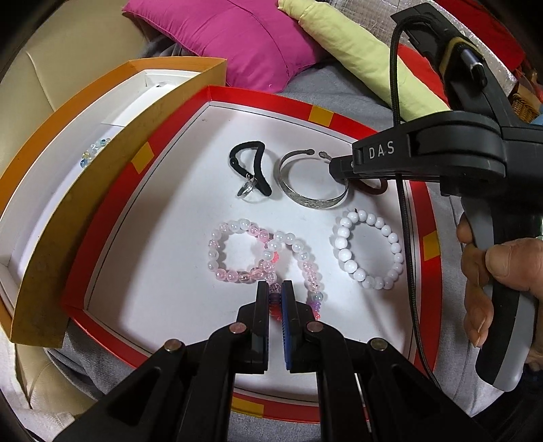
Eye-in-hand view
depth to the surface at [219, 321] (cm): 11.9
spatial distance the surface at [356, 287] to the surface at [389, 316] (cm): 3.8
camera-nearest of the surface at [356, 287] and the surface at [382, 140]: surface at [382, 140]
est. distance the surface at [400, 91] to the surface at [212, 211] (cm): 41.7
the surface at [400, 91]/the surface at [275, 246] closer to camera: surface at [275, 246]
